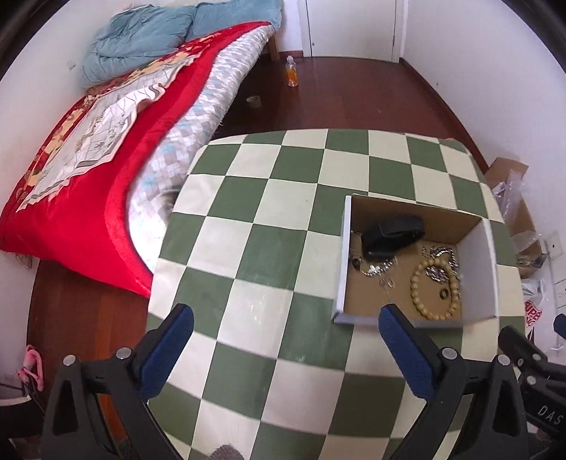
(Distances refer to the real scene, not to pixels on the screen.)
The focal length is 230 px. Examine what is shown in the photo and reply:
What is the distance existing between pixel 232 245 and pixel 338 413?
0.778 ft

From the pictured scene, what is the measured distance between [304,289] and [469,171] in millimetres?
364

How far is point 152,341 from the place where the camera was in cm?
7.2

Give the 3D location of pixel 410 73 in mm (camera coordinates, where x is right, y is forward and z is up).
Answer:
(1080, 1348, 1347)

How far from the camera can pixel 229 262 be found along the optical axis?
0.271 m

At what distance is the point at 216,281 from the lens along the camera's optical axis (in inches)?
10.30

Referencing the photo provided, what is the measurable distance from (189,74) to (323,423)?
2.809 ft

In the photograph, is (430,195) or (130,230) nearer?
(430,195)

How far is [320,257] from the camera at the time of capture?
10.24 inches

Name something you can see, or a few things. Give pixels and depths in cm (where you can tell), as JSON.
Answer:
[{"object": "small ring", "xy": [444, 293]}, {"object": "black pouch", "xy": [392, 231], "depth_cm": 21.3}, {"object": "small orange bottle", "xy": [292, 73], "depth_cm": 121.7}, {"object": "red blanket", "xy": [101, 169], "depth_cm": 33.0}, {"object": "open cardboard box", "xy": [343, 262], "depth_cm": 18.6}, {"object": "silver chain", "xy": [441, 253]}]

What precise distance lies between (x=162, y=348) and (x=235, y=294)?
0.181 metres

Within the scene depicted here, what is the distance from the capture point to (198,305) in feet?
0.814

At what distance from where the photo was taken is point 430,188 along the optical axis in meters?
0.289

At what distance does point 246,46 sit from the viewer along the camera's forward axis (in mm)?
761

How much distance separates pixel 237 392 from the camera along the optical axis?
19.4 cm

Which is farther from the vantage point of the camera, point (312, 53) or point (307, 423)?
point (312, 53)

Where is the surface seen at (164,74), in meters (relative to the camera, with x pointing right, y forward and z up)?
(-0.426, 0.584, 0.565)

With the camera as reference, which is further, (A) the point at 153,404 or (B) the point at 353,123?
(B) the point at 353,123
